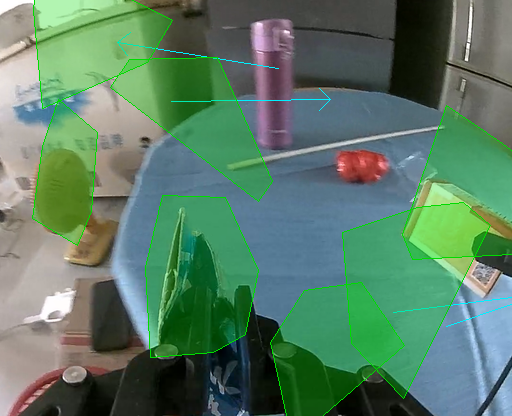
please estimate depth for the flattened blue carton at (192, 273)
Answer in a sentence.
The flattened blue carton at (192, 273) sits about 10.9cm away.

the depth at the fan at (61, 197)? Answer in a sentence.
That's 88.1cm.

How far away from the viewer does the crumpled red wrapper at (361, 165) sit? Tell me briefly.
About 40.3cm.

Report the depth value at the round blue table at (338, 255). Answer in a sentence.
The camera is 32.3cm from the round blue table at (338, 255).

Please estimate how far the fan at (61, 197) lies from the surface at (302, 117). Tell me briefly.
~85.6cm

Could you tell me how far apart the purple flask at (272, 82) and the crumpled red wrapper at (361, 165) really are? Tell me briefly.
Somewhere around 18.3cm.

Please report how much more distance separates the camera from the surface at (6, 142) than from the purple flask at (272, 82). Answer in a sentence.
The surface at (6, 142) sits 61.7cm further back.

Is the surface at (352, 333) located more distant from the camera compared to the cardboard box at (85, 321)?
no

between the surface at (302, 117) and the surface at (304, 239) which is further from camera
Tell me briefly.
The surface at (302, 117), I'd say.

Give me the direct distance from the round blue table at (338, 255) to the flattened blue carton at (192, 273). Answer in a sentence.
It comes to 24.7cm.

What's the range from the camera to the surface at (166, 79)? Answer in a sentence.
I'd estimate 100.6cm.

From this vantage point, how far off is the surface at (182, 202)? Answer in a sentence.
It's about 39.0cm away.

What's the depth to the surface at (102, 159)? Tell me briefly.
Close to 110.4cm.

